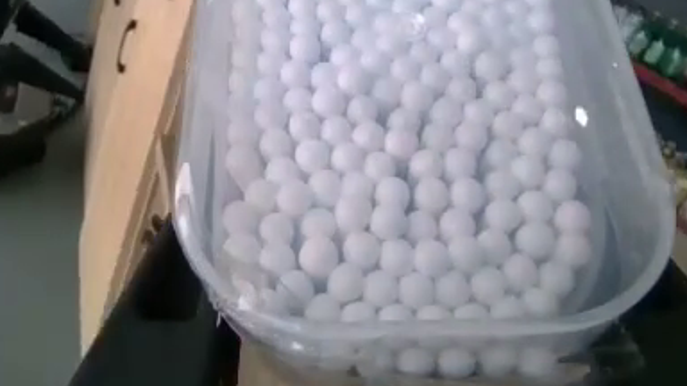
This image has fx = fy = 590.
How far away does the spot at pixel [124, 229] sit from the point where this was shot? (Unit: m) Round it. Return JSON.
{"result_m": 1.1}
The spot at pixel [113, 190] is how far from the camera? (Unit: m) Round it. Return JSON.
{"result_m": 1.2}
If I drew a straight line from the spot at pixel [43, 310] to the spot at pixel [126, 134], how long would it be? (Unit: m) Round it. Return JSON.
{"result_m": 0.6}
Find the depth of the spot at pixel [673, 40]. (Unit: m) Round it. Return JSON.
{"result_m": 2.1}
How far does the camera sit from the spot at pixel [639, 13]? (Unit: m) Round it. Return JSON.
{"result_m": 2.2}
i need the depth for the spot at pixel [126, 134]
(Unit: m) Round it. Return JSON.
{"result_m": 1.2}
